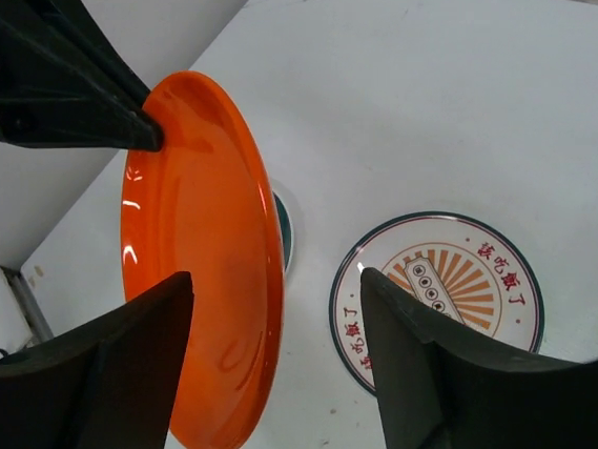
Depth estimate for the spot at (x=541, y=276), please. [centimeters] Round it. 35
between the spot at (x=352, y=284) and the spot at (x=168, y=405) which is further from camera spot at (x=352, y=284)
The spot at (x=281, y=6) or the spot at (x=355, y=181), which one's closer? spot at (x=355, y=181)
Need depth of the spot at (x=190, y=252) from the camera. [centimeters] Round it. 19
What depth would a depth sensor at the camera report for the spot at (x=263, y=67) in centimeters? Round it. 61
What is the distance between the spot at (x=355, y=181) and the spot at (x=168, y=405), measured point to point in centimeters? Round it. 37
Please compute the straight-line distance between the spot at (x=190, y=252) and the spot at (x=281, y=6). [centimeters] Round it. 59
